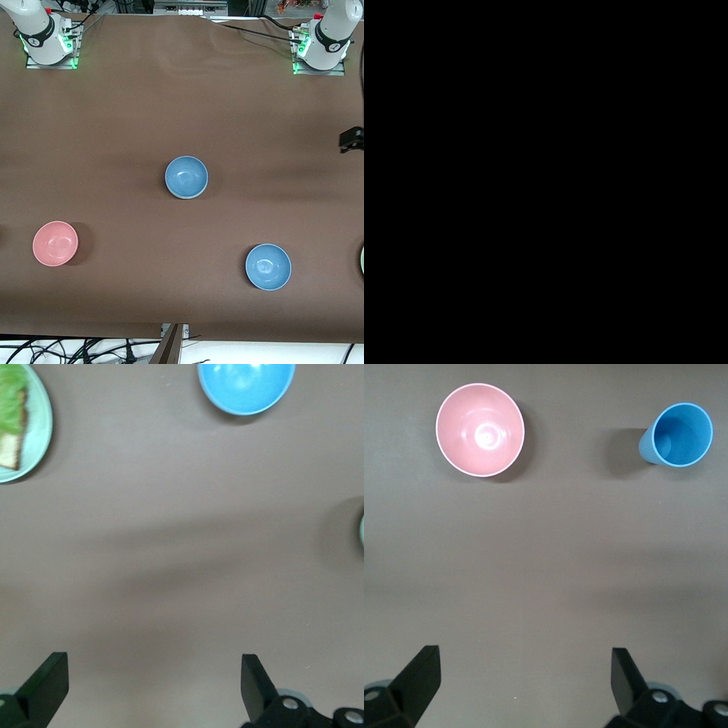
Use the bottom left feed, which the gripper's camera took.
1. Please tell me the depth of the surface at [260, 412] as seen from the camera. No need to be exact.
Roughly 476 millimetres
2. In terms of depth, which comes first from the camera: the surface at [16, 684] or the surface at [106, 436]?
The surface at [106, 436]
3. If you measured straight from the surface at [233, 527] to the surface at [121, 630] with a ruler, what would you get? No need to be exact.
Roughly 283 millimetres
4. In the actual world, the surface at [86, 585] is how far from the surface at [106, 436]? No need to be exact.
Roughly 258 millimetres
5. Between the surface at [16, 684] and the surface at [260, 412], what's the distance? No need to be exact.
Roughly 678 millimetres
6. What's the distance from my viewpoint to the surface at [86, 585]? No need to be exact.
Roughly 526 millimetres
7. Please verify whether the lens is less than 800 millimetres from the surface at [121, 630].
Yes
